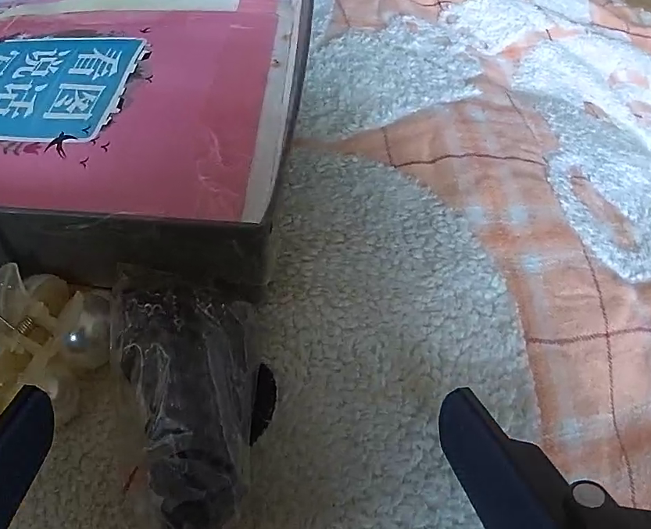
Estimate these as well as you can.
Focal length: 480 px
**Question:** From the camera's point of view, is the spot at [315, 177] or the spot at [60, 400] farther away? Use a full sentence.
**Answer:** Between the spot at [60, 400] and the spot at [315, 177], the one lying at greater depth is the spot at [315, 177].

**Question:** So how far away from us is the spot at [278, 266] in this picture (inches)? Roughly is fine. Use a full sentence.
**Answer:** The range from the camera to the spot at [278, 266] is 6 in.

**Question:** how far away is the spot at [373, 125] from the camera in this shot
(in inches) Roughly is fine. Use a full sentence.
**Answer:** The spot at [373, 125] sits 8 in from the camera.

